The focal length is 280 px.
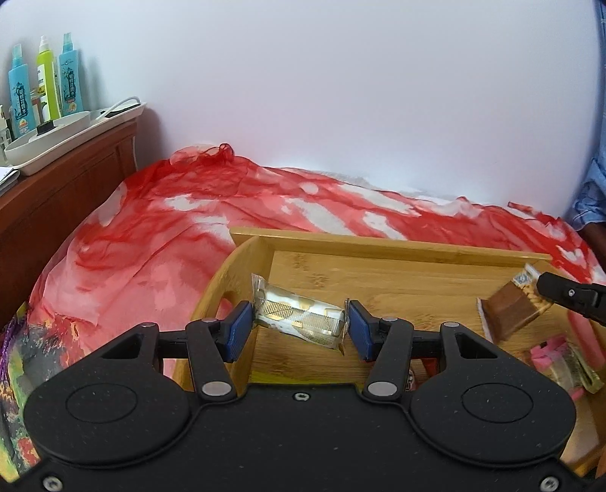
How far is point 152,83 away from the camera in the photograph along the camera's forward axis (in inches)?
17.23

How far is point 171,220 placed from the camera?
324mm

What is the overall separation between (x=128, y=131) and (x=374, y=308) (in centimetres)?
47.6

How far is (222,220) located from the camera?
1.040ft

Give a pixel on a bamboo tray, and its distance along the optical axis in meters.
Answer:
(379, 246), 0.255 meters

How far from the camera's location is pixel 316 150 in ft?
1.60

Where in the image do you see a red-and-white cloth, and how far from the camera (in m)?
(159, 235), 0.298 m

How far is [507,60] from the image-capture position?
0.32 metres

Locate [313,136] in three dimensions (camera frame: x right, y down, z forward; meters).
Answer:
(0.021, -0.181, 0.475)

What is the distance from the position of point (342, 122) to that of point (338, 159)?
0.07 meters

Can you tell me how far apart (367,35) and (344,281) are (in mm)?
388

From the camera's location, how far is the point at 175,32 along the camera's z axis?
377 millimetres

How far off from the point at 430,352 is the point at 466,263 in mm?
209

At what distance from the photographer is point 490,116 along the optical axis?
39.2cm

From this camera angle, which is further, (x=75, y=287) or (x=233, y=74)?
(x=233, y=74)

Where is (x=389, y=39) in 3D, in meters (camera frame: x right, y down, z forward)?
(0.142, -0.320, 0.356)

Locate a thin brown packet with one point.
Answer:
[509,309]

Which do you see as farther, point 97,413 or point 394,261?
point 394,261

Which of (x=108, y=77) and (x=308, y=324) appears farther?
(x=108, y=77)

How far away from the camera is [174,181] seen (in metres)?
0.43

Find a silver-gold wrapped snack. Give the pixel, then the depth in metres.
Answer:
(299, 321), 0.144 metres
